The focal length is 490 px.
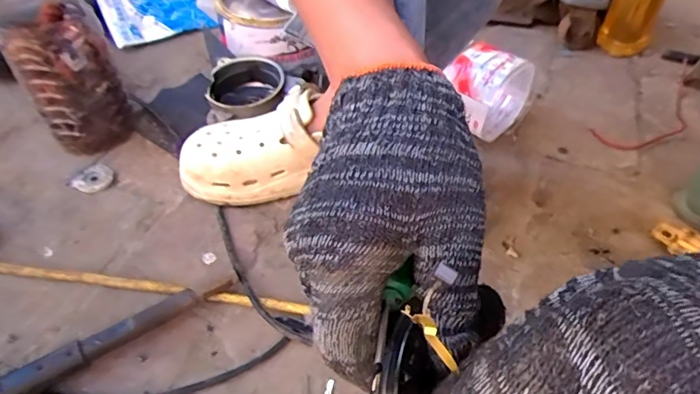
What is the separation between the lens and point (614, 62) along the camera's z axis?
73.4 cm

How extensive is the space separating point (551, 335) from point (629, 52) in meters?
0.77

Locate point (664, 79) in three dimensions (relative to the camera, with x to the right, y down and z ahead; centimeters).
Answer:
(44.2, -16.4, 69.3)

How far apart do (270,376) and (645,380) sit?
13.67 inches

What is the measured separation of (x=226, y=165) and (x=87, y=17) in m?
0.22

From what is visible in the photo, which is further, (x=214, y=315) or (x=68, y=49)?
(x=68, y=49)

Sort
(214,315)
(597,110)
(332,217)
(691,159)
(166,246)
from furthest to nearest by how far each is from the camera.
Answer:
1. (597,110)
2. (691,159)
3. (166,246)
4. (214,315)
5. (332,217)

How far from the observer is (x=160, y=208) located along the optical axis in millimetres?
529

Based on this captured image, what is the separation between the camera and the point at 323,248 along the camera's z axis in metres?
0.17

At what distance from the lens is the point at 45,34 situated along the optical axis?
494mm

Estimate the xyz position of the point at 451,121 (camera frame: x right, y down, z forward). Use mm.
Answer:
(41, -30, 199)

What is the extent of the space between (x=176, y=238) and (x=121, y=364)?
0.13 meters

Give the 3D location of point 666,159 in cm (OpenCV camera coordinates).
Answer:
(37.4, -4.4, 58.3)

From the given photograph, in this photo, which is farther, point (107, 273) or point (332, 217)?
point (107, 273)

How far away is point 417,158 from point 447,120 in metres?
0.02

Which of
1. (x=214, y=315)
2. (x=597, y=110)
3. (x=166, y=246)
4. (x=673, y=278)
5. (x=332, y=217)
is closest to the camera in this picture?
(x=673, y=278)

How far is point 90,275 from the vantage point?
464 mm

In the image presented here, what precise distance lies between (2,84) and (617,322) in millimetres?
822

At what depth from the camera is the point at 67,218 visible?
1.712 feet

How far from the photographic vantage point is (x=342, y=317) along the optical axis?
0.18 metres

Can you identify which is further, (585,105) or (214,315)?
(585,105)

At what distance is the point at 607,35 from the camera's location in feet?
2.45

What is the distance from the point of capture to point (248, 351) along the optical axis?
0.43m
